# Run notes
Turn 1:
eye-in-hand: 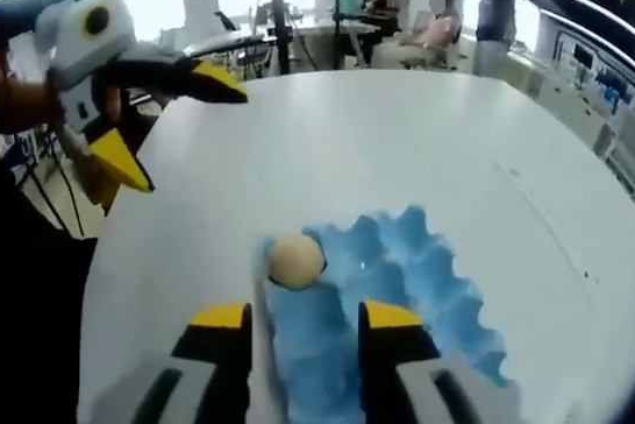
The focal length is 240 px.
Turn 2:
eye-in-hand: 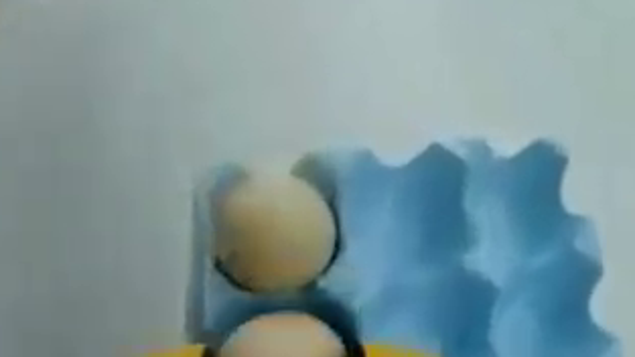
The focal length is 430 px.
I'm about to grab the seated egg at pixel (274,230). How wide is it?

Something like 40 millimetres.

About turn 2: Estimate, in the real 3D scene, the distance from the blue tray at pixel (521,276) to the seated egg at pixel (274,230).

About 92 millimetres.

